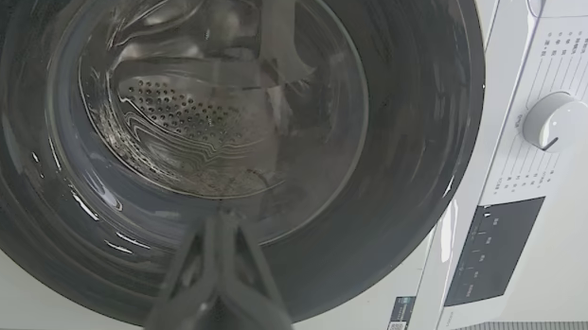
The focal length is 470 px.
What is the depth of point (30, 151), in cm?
44.7
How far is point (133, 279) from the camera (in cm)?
51.8
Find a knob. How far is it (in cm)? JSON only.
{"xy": [551, 120], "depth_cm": 44.1}
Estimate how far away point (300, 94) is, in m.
0.457
